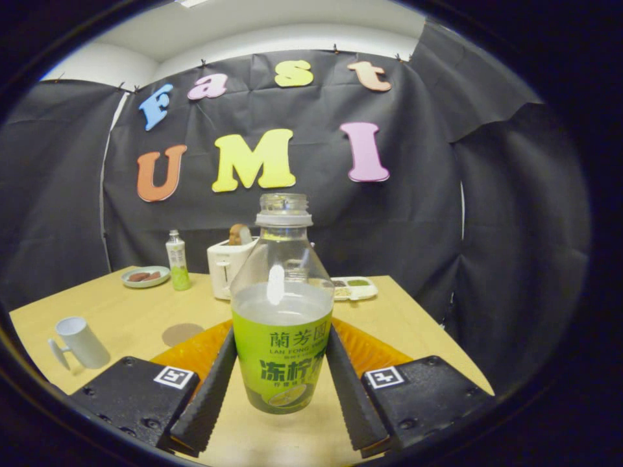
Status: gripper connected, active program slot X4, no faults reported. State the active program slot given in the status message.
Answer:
The active program slot is X4.
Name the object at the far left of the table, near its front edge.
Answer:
It is a light-coloured mug with a handle.
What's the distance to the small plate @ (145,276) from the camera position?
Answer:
The depth of the small plate @ (145,276) is 57.8 cm.
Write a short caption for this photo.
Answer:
Gripper holding a bottle beneath colourful "Fast UMI" letters
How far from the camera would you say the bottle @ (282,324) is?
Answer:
Looking through the camera, the bottle @ (282,324) is about 9.5 cm away.
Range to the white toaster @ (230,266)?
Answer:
The camera sees the white toaster @ (230,266) at a depth of 49.9 cm.
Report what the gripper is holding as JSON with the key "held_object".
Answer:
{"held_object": "clear plastic bottle with a green label"}
